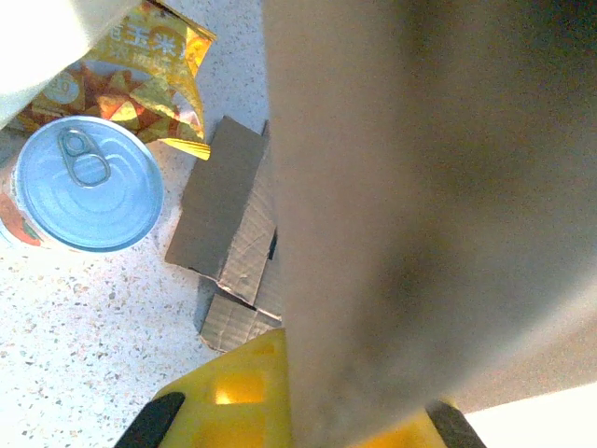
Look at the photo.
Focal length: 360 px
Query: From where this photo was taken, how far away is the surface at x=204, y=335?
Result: about 30.2 centimetres
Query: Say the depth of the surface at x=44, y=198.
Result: about 17.5 centimetres
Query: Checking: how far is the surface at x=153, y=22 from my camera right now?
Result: about 26.6 centimetres
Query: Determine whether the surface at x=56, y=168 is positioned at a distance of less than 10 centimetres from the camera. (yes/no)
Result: no
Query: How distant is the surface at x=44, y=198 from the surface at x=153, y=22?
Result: about 16.5 centimetres
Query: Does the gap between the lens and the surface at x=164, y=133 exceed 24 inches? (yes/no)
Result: no
